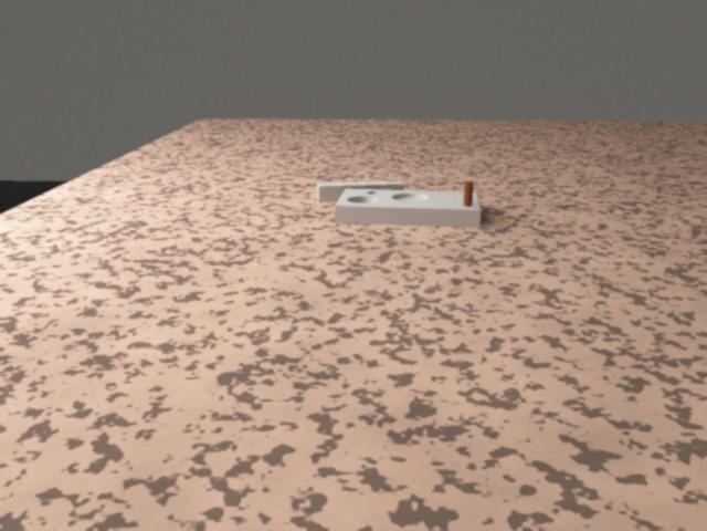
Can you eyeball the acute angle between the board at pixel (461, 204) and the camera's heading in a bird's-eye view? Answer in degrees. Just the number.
83
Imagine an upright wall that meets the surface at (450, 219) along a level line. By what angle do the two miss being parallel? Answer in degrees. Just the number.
0
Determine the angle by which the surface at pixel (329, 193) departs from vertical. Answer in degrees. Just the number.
0
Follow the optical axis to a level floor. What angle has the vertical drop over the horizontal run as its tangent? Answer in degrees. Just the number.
18
